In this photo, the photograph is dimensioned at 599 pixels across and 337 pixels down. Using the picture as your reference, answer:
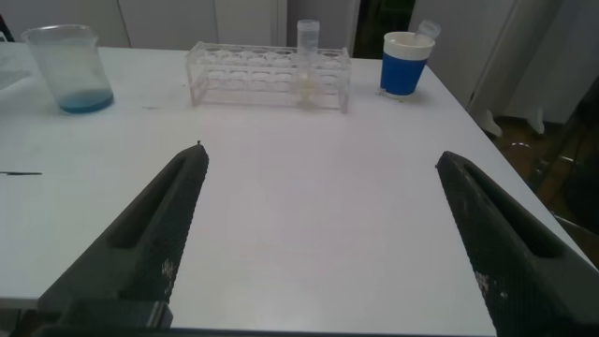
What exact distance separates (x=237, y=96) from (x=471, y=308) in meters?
0.408

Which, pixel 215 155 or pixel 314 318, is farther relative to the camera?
pixel 215 155

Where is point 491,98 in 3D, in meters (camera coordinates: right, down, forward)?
(1.057, -0.396, 1.635)

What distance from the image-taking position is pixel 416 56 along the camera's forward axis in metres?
0.460

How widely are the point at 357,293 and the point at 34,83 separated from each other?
0.610 metres

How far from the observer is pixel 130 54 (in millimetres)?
620

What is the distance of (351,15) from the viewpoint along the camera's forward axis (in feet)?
3.619

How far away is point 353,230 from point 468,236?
0.628 ft

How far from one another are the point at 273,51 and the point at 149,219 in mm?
434

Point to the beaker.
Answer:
[69,68]

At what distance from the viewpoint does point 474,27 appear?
1351mm

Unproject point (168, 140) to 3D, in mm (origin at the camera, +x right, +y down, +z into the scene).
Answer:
(-167, -40, 392)

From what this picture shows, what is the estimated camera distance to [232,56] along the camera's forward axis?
45.7cm

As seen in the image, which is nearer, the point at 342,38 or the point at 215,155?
the point at 215,155

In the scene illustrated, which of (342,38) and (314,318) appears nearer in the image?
(314,318)

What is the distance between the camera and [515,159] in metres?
1.535

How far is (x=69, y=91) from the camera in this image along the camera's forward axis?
1.358 ft

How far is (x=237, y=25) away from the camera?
3.890ft
